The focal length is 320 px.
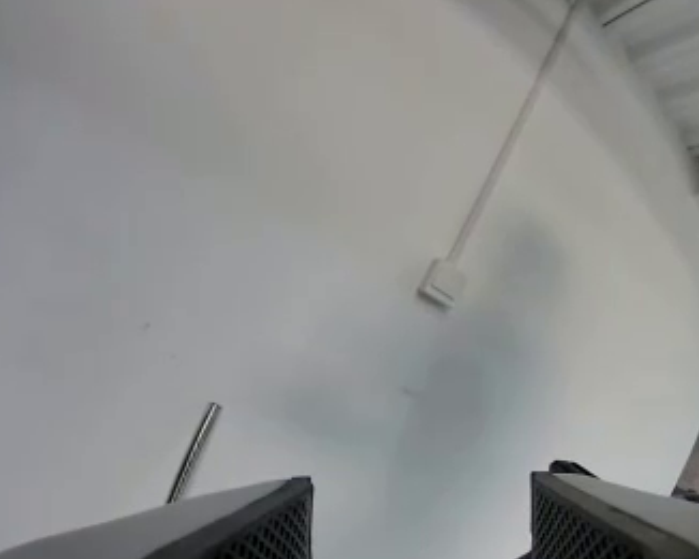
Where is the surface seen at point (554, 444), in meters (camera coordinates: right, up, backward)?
(0.687, -0.565, -0.871)

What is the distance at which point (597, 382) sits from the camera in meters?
0.912

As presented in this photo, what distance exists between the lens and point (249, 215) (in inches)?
29.05

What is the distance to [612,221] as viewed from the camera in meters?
0.932

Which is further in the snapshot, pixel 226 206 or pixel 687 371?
pixel 687 371

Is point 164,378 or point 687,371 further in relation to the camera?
point 687,371

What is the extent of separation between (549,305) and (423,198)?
51.9 centimetres

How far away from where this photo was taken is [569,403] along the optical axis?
2.906 ft

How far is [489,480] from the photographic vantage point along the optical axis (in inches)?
32.35

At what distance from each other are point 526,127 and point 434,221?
46.1cm

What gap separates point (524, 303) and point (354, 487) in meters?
0.712

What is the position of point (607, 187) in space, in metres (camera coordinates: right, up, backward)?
(0.908, 0.368, -0.931)

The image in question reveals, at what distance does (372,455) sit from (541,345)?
0.607 meters

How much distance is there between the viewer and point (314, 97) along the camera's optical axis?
0.767 m

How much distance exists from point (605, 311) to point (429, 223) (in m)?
0.748

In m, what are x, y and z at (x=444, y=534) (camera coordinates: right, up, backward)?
(0.266, -0.793, -0.790)

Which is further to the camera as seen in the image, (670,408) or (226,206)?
(670,408)

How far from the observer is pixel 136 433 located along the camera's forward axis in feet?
2.167

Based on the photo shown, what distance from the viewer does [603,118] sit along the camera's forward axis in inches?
36.88

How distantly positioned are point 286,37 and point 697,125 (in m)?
1.770

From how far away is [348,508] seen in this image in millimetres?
746
